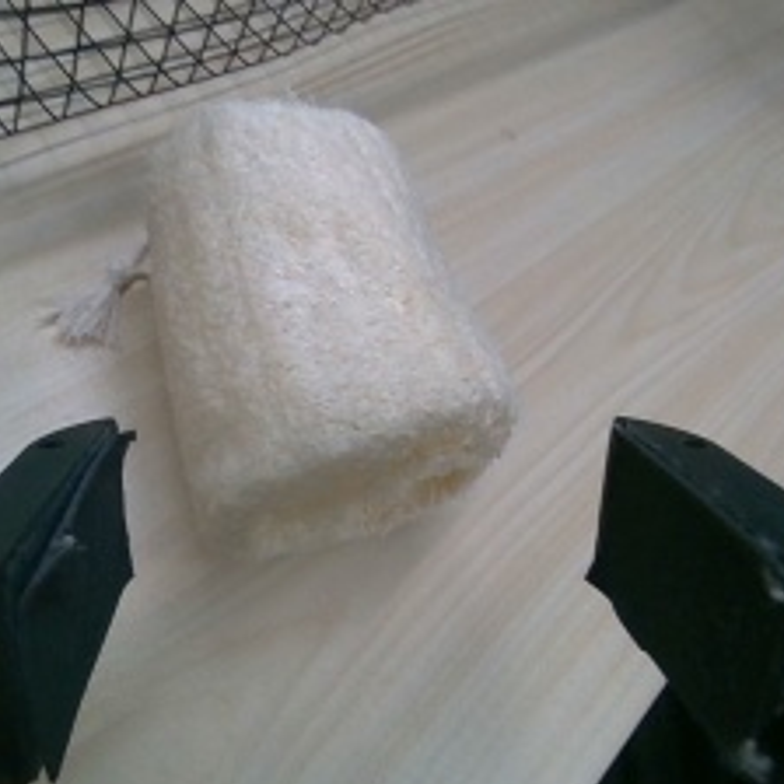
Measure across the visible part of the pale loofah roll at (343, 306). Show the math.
Actual span ~ 5.4 cm
Endpoints: (163, 352), (448, 280)
Span in pixels = sqrt((448 - 163)**2 + (352 - 280)**2) = 294 px
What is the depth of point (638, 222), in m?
0.273
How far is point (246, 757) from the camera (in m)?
0.151
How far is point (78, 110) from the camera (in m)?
0.202
